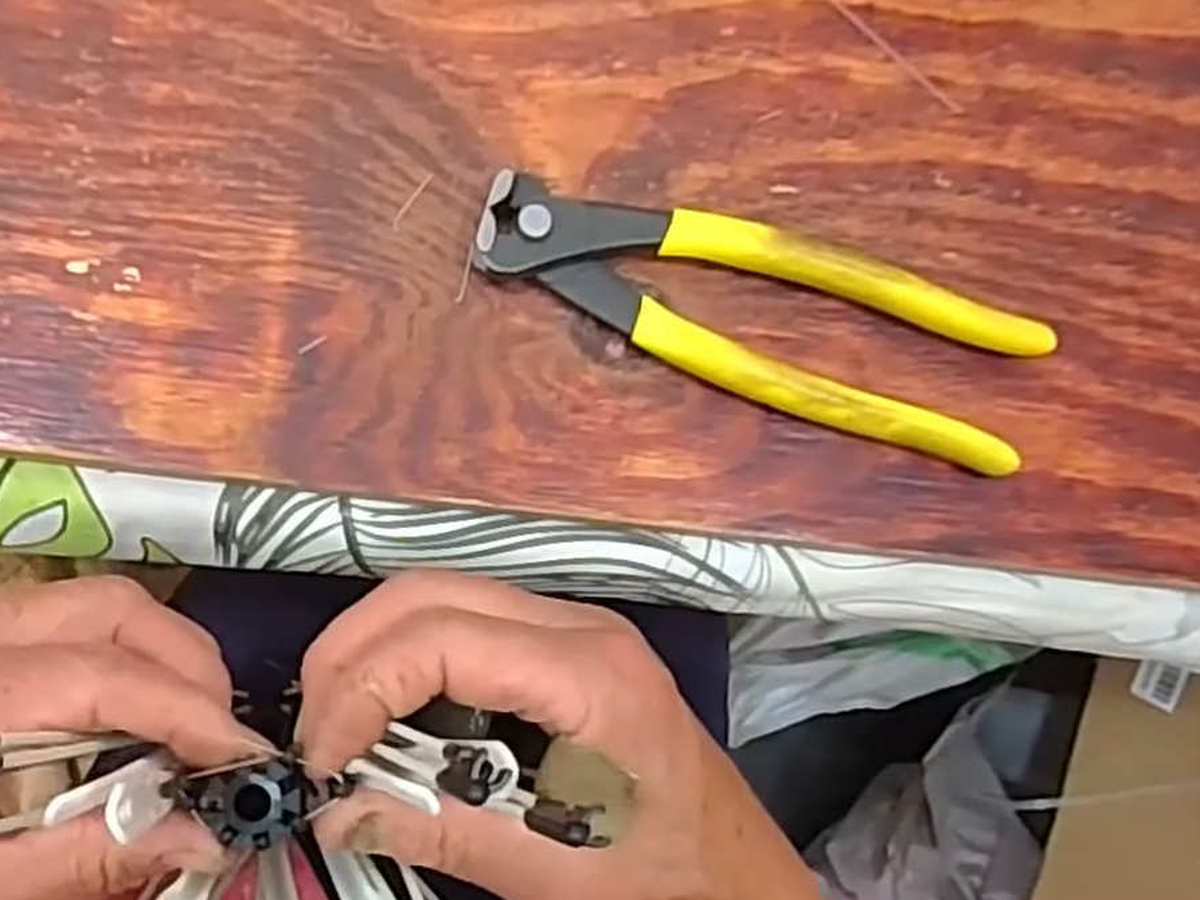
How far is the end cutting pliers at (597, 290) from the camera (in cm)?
29.7
